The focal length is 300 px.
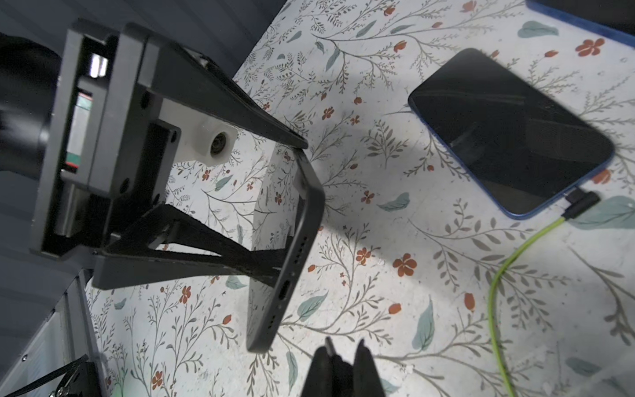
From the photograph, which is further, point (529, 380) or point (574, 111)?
point (574, 111)

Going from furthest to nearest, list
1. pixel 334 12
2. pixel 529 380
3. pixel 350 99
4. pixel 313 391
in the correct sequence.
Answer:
pixel 334 12 → pixel 350 99 → pixel 529 380 → pixel 313 391

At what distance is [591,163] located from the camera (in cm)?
16.1

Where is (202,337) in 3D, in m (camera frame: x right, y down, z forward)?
(-0.108, 0.124, 0.297)

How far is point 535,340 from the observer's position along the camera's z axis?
0.148m

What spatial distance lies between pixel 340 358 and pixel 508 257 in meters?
0.139

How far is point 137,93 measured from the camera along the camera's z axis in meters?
0.125

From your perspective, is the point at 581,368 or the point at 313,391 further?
the point at 581,368

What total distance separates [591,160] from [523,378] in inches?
4.87

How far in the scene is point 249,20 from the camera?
23.83 inches

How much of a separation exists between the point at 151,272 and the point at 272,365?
5.02 inches

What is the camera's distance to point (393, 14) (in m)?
0.357

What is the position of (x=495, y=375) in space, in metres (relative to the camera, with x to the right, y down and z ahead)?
(0.097, 0.090, 0.152)

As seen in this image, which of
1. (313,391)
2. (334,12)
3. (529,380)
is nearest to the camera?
(313,391)

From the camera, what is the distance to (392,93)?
0.297m

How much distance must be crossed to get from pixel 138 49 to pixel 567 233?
22.8 cm

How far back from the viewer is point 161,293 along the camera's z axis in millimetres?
370

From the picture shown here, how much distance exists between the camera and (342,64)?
37.1 cm

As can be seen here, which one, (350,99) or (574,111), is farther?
(350,99)

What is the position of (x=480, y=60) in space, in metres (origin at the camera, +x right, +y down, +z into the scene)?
(0.141, -0.111, 0.241)

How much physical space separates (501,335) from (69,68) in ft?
0.758

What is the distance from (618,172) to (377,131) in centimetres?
18.0

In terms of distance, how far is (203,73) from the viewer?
130 mm
